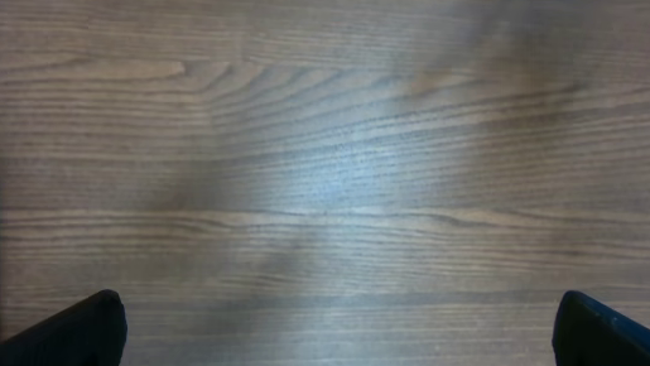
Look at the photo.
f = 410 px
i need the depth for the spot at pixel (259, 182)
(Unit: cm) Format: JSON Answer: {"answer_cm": 33.9}
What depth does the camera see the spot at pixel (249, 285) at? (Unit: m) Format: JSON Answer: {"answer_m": 0.333}
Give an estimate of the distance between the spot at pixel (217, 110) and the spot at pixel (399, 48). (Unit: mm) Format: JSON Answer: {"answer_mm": 168}
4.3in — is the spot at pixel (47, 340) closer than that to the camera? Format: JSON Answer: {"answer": true}
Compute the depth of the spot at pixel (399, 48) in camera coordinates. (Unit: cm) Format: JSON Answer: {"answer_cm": 36.0}
